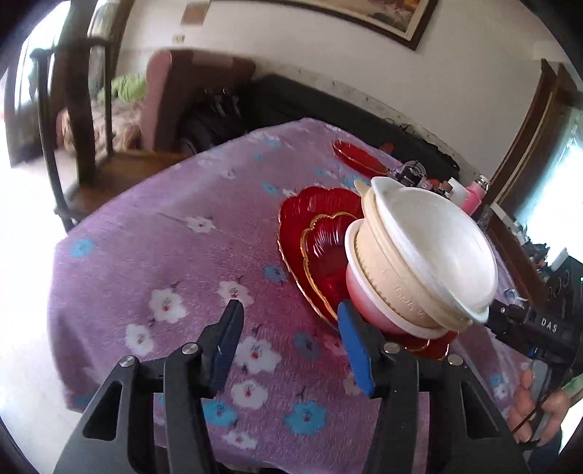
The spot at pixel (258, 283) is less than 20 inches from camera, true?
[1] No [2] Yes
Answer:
2
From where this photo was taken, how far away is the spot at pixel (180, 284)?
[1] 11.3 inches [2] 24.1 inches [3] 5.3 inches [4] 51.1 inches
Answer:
3
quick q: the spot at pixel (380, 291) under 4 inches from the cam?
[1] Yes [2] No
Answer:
2
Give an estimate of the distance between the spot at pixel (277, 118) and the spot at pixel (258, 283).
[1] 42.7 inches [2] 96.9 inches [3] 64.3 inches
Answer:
3
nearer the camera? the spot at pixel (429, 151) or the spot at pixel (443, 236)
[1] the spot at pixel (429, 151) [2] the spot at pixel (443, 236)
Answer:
2
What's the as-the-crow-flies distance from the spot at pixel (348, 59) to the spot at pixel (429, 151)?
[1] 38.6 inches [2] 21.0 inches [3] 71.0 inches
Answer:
1
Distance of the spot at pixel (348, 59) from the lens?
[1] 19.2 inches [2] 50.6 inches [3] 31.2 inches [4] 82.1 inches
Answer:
2
